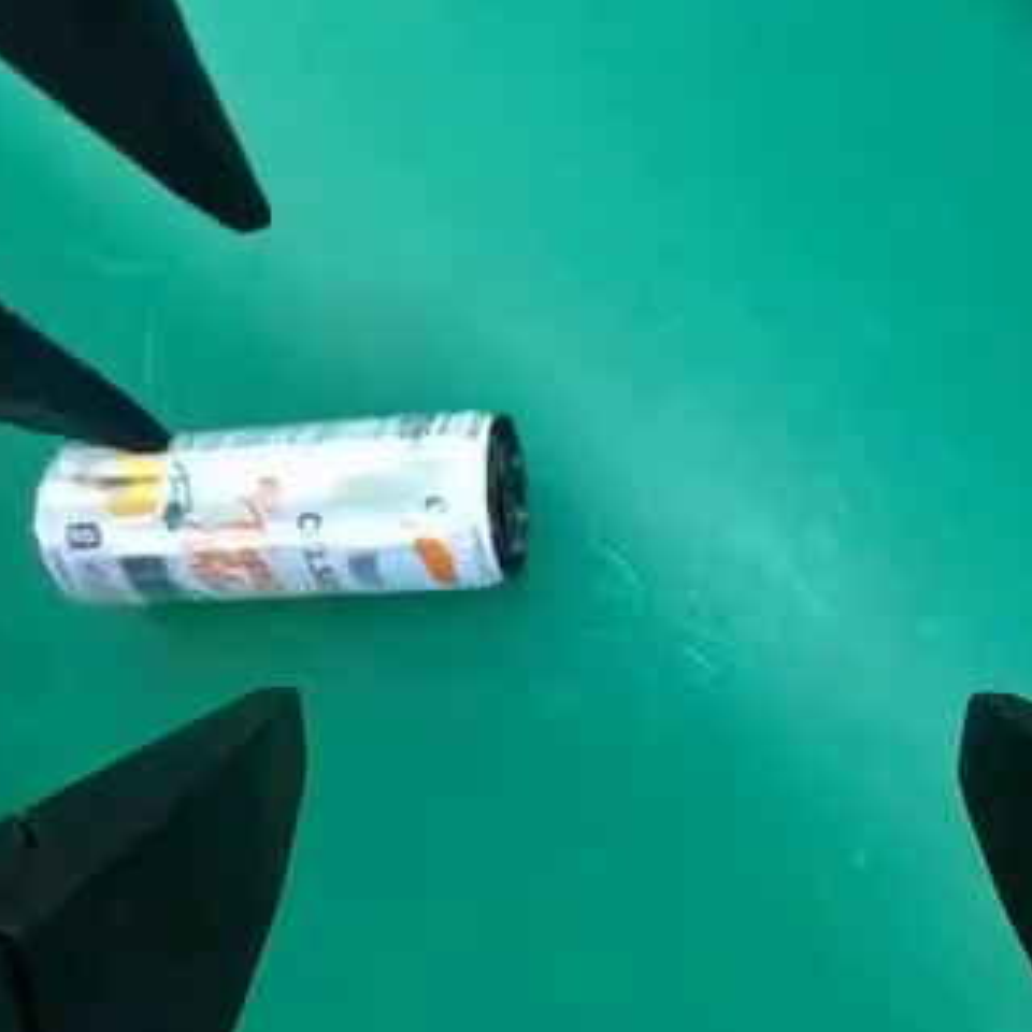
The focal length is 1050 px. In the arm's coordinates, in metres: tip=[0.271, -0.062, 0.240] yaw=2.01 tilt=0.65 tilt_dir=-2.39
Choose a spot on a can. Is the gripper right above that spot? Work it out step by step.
Can: at (288, 501)
Where the gripper would land: (743, 801)
Error right in the picture ≈ -0.126 m
Error up in the picture ≈ 0.086 m
Picture right, in the arm's axes = (cos(yaw), sin(yaw)) = (cos(2.01), sin(2.01)) = (-0.425, 0.905)
Picture up, in the arm's axes = (-sin(yaw), cos(yaw)) = (-0.905, -0.425)
Move = error right × picture right + error up × picture up = -0.126 × (-0.425, 0.905) + 0.086 × (-0.905, -0.425) = (-0.024, -0.151) m
New position = tip + move = (0.271, -0.062) + (-0.024, -0.151) = (0.247, -0.213) m
Length of the move = √((-0.024)² + (-0.151)²) = 0.153 m
Lined up (within 0.02 m)? 0.153 ≥ 0.02, so no
